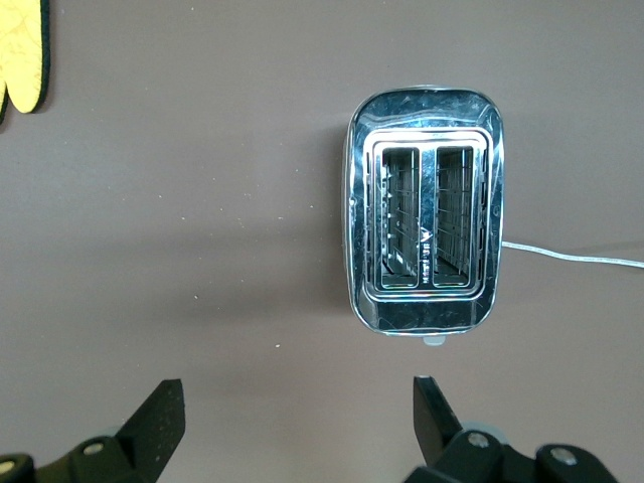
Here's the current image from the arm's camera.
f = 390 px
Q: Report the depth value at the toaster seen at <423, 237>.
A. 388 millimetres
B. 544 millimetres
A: A.
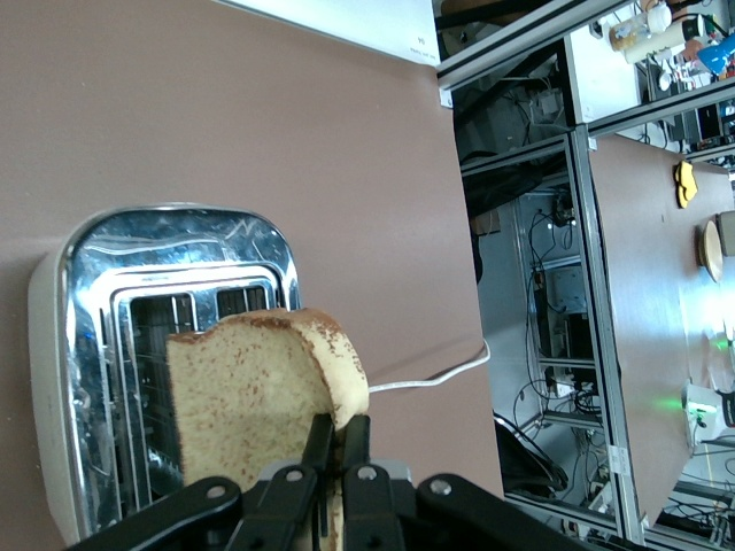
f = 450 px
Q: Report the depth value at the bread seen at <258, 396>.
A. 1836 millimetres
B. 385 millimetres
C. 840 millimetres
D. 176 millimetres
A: D.
